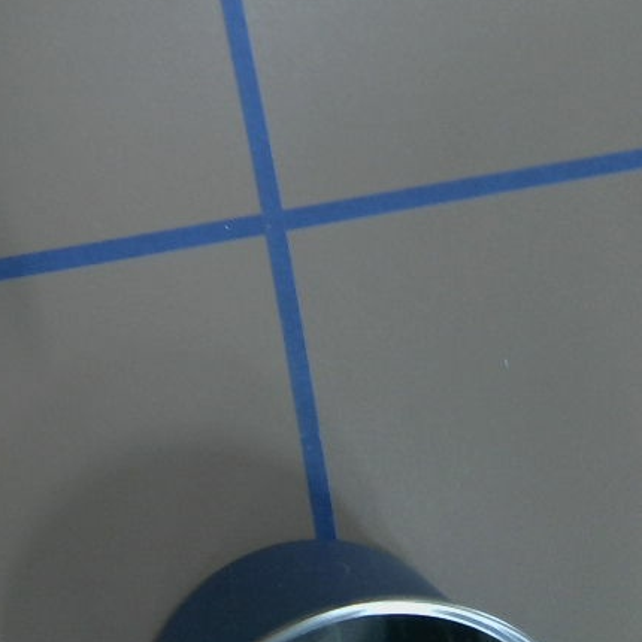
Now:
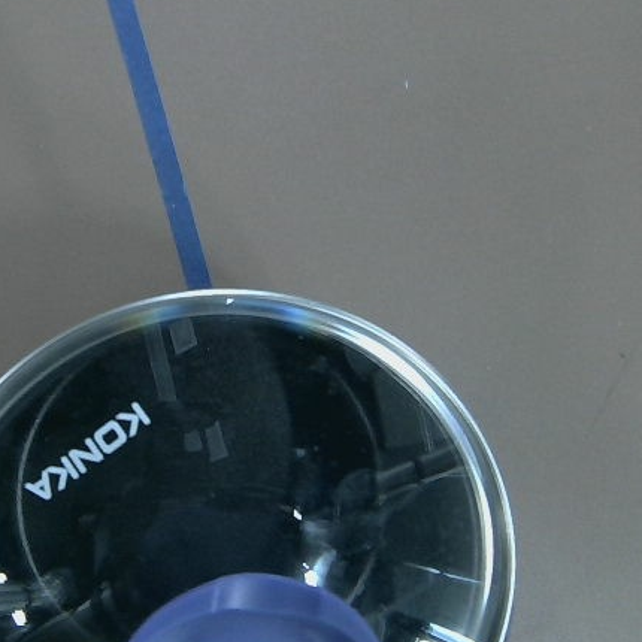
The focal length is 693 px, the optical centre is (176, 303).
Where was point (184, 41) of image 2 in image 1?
[331, 312]
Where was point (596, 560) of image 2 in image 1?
out of view
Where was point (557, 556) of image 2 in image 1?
out of view
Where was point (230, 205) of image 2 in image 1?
[355, 451]
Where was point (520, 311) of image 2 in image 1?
[581, 557]
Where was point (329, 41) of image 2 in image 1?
[447, 322]
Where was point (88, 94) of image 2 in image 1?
[248, 349]
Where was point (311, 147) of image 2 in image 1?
[425, 408]
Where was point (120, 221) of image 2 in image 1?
[263, 458]
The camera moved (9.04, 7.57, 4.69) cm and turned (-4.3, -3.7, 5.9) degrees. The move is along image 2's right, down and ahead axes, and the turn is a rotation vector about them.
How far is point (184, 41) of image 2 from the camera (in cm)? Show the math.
Match in image 1: (331, 312)
Lens distortion: small
With the camera's turn undone = (331, 312) rotated by (4.3, 3.7, -5.9) degrees = (377, 241)
Disparity in y = 241 − 41 = 200 px
Pixels from centre = 241 − 303 = -62 px
Depth = (focal length × move down − pixels from centre × move ahead) ÷ disparity = (693 × 7.57 − (-62) × 4.69) ÷ 200 = (5246.01 − (-290.78)) ÷ 200 = 5536.79 ÷ 200 = 27.7 cm
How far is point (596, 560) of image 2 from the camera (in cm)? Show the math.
Match in image 1: out of view, so can't triangulate
Estimated depth ≈ 30.2 cm
